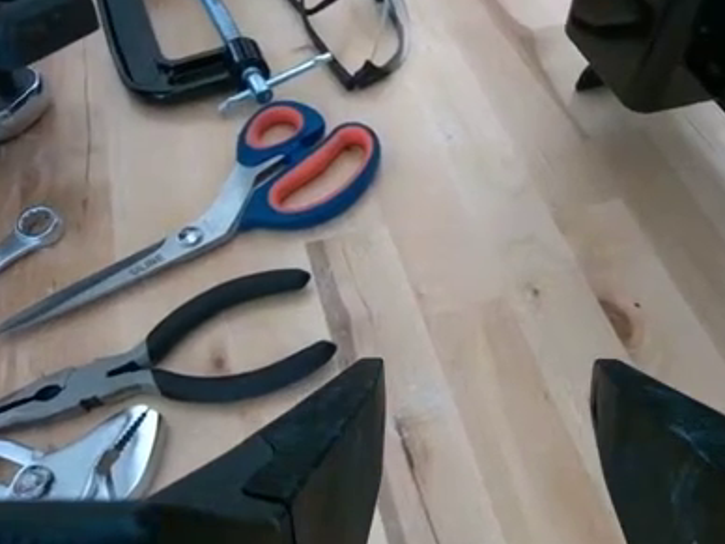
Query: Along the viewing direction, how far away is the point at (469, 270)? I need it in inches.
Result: 11.8 inches
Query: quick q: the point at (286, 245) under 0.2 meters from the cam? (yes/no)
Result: No
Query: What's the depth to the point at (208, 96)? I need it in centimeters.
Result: 37.0 centimeters
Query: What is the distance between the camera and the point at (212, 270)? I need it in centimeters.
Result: 30.4 centimeters
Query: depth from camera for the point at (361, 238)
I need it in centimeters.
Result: 31.2 centimeters
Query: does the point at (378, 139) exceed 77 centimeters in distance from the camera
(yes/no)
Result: No
